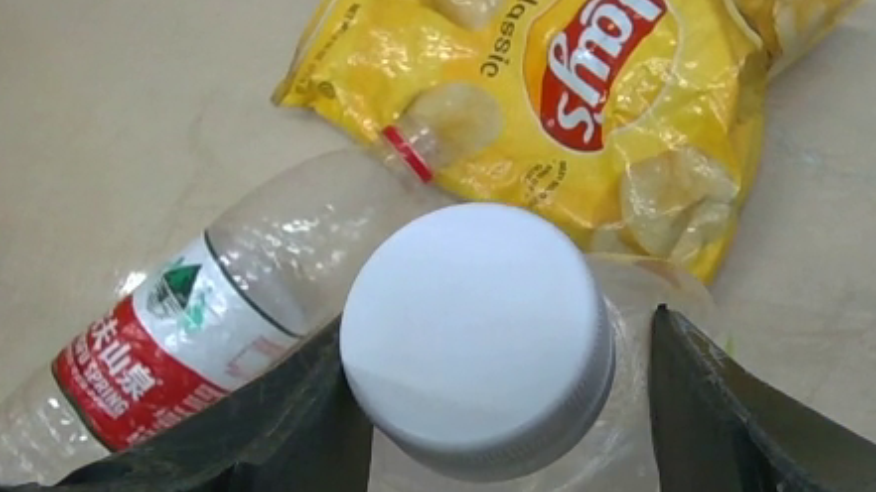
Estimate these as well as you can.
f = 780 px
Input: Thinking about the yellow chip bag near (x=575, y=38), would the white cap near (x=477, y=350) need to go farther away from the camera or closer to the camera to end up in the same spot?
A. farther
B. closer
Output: A. farther
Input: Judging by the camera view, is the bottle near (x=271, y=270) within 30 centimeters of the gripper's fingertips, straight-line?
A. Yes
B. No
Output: A. Yes
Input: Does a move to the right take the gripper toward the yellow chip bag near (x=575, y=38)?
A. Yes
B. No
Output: A. Yes
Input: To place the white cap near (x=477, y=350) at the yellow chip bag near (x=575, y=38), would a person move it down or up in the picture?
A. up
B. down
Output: A. up
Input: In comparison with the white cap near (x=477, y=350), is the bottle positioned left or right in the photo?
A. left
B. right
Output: A. left
